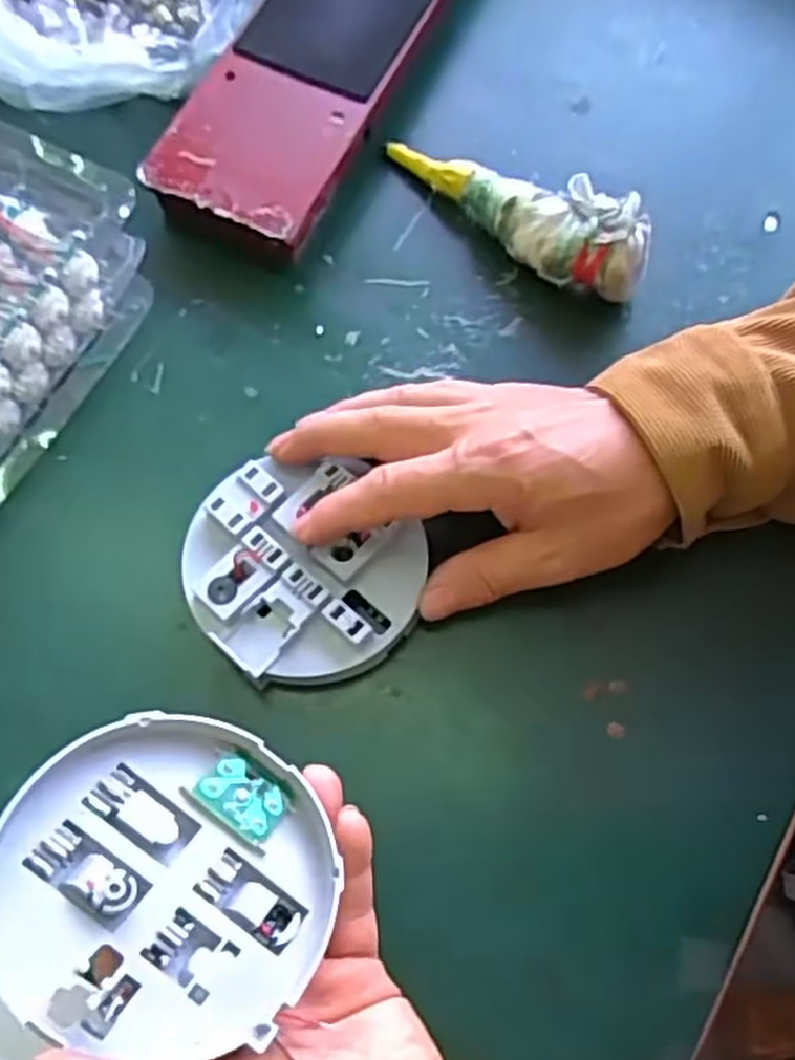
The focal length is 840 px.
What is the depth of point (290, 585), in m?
0.350
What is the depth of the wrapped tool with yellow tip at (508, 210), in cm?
40.9
